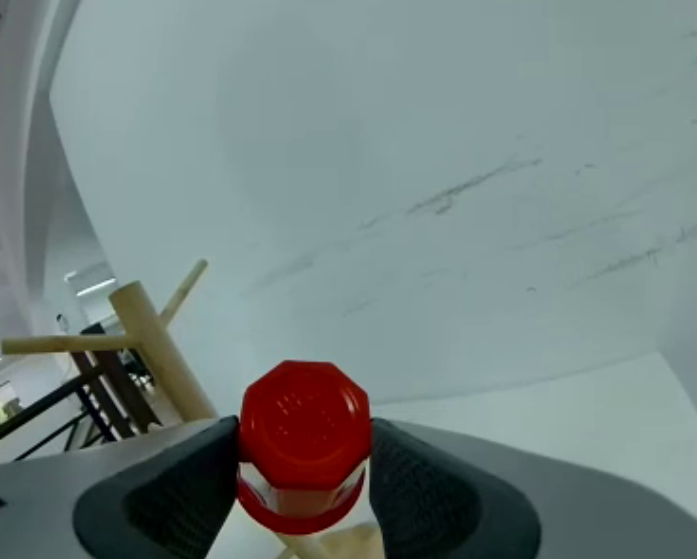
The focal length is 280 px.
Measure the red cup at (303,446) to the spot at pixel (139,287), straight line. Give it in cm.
12.7 cm
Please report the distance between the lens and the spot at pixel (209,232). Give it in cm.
51.6 cm
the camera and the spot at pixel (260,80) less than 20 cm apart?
no
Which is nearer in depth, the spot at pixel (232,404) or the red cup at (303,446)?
the red cup at (303,446)
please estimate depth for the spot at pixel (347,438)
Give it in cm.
9.0 cm
